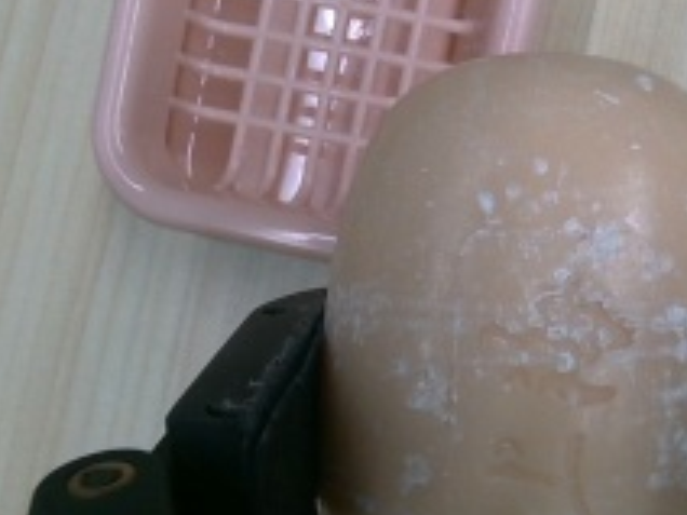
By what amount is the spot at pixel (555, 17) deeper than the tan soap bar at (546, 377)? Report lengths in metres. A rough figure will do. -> 0.09 m
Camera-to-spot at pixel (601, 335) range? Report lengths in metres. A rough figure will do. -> 0.07 m
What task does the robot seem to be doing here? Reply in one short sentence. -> It seems to be moving a smooth tan object to or from a pink tray.
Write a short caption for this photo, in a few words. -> Rounded tan object beside a gridded container
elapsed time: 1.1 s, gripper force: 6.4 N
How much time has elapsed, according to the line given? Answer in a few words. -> 1.1 s
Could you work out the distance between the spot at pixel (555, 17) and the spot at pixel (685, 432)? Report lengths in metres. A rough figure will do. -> 0.12 m
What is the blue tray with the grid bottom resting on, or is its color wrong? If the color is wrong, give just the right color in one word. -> Pink
